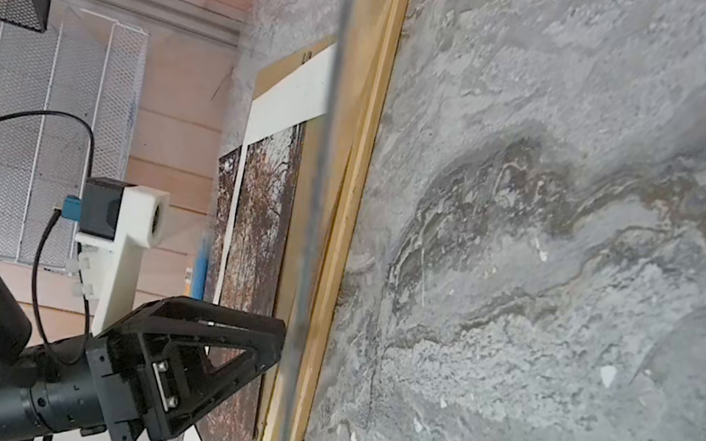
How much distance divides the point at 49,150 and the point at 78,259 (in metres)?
0.44

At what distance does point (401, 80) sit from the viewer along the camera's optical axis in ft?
1.11

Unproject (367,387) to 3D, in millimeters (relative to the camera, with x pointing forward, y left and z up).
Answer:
(292, -6, -82)

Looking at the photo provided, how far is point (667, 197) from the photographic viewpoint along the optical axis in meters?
0.17

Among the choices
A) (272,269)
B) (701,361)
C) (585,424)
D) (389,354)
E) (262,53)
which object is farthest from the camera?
(262,53)

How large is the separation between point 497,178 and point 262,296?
28.3cm

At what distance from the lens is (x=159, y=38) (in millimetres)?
878

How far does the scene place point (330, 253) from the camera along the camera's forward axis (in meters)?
0.36

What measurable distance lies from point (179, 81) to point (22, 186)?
0.30m

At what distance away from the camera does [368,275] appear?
0.32 m

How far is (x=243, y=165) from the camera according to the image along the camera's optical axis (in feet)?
2.11

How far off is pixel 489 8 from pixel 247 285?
339mm

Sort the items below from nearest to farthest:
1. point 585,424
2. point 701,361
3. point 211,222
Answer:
point 701,361, point 585,424, point 211,222

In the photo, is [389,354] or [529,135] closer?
[529,135]

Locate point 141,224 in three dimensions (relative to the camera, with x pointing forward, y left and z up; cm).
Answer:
(31.5, 12.3, -0.2)

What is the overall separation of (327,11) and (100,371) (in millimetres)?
334

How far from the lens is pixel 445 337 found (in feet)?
0.81

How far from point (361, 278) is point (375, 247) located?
20mm

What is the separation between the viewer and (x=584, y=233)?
0.640 feet

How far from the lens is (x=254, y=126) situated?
64.0 centimetres

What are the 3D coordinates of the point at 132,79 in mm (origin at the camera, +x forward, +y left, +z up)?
(750, 298, 176)

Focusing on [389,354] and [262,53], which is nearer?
[389,354]

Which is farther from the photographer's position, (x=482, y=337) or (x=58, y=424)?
(x=58, y=424)
